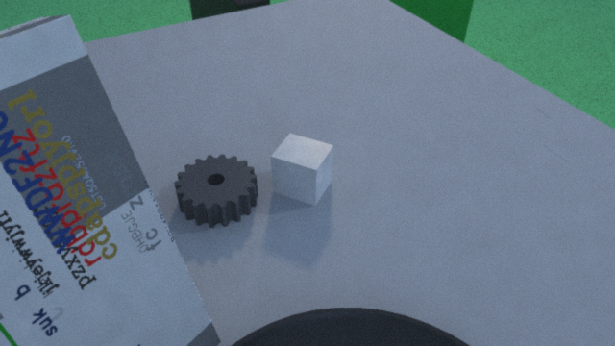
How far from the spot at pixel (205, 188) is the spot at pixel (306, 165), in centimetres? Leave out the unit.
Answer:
7.2
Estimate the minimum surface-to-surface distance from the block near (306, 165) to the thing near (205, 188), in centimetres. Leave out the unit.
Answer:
1.1
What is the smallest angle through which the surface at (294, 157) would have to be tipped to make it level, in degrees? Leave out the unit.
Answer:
1
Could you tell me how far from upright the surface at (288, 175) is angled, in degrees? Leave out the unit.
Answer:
0
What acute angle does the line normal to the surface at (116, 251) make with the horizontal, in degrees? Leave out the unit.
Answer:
17
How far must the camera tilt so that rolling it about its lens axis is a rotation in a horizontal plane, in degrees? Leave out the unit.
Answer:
49
